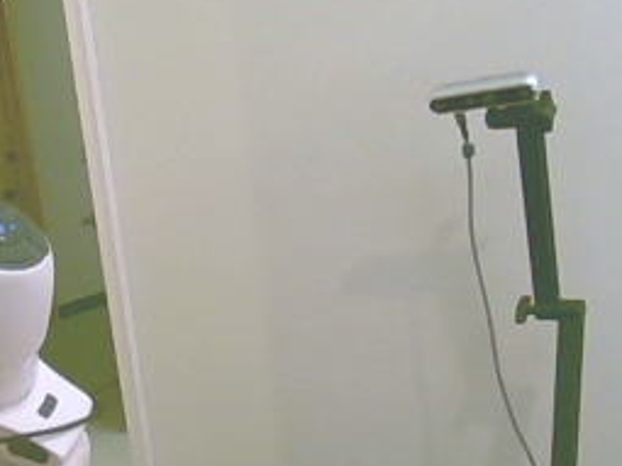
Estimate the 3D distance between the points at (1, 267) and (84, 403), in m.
0.172
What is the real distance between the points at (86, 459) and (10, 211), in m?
0.213
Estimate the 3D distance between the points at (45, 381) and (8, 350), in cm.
9.2
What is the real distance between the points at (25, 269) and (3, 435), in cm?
14.6
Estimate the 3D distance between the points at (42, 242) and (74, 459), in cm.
18.5
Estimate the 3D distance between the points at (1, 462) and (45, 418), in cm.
6.8
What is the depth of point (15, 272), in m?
0.589
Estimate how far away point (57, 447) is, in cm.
69.5
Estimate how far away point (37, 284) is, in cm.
60.6
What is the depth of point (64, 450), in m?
0.696
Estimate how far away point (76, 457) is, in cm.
72.8
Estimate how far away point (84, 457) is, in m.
0.736
